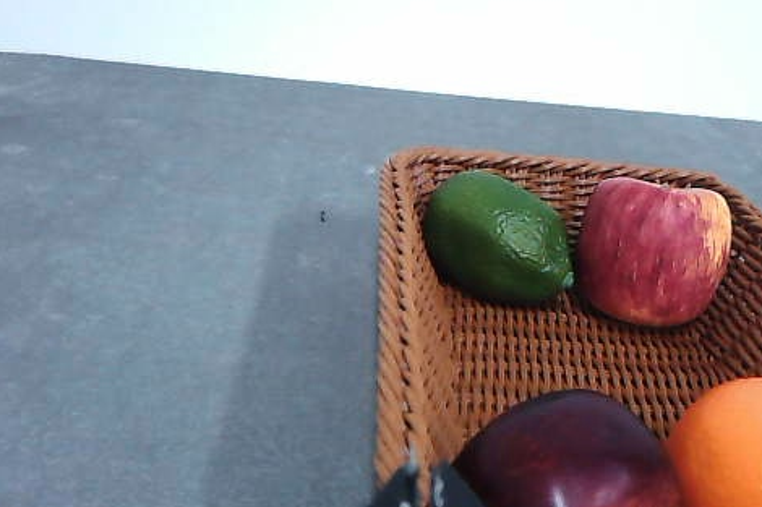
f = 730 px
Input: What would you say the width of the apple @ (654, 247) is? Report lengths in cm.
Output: About 6.8 cm.
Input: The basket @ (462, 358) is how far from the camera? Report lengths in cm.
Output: About 33.5 cm.
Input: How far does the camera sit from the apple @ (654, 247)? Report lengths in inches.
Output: About 13.1 in.
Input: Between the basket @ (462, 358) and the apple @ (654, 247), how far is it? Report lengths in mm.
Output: About 100 mm.
